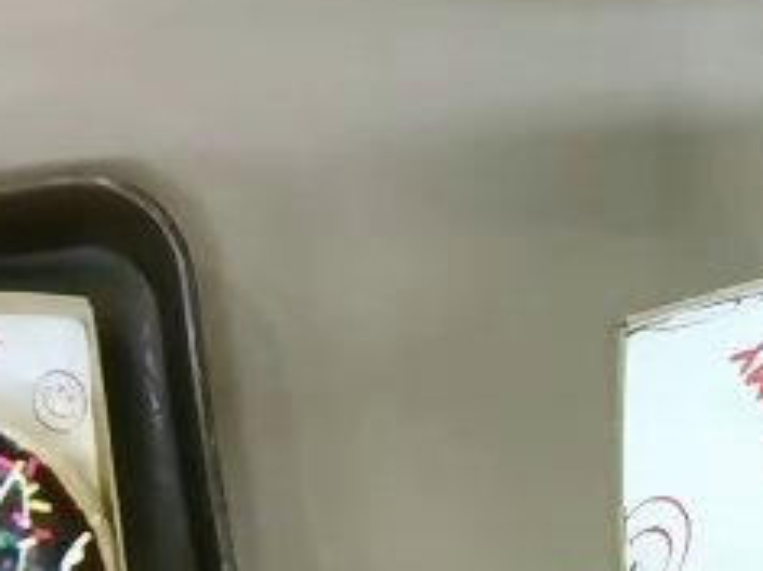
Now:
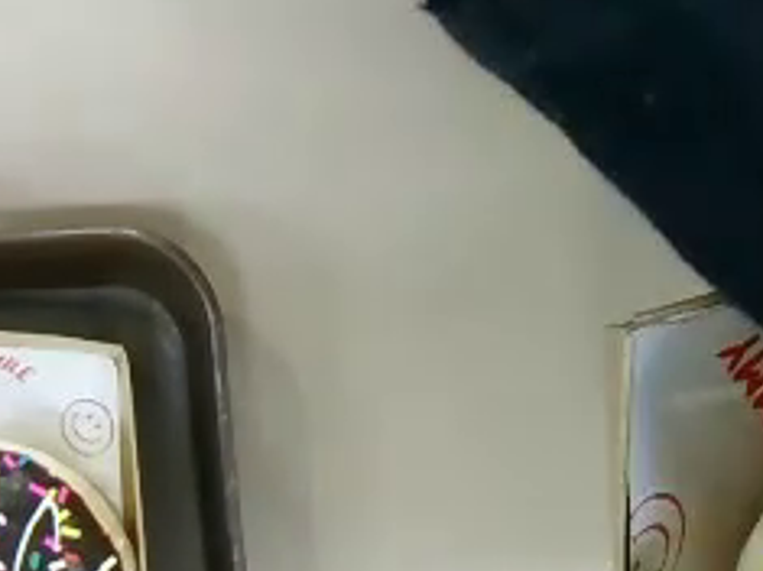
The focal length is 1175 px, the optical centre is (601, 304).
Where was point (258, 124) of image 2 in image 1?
[226, 67]
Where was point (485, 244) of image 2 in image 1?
[472, 178]
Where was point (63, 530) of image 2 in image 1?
[32, 504]
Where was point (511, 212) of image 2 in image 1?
[497, 142]
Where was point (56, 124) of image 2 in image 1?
[17, 82]
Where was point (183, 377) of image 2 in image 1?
[157, 341]
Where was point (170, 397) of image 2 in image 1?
[144, 363]
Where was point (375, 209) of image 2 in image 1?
[353, 147]
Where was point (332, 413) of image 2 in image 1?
[319, 370]
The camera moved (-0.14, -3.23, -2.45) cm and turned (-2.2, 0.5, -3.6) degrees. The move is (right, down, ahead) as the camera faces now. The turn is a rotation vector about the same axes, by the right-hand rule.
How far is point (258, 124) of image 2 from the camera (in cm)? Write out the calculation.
Match in image 1: (226, 67)
Lens distortion: too large to triangulate
Depth by eye ≈ 33.4 cm
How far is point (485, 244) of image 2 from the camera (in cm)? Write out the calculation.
Match in image 1: (472, 178)
Lens distortion: small
With the camera's turn undone = (472, 178) rotated by (2.2, -0.5, 3.6) degrees = (471, 124)
Disparity in y = 124 - 244 = -120 px
Pixels from centre = 124 - 304 = -180 px
Depth = (focal length × move down - pixels from centre × move ahead) / disparity = (1175 × (-3.23) - (-180) × (-2.45)) / (-120) = (-3795.25 - 441) / (-120) = -4236.25 / (-120) = 35.3 cm
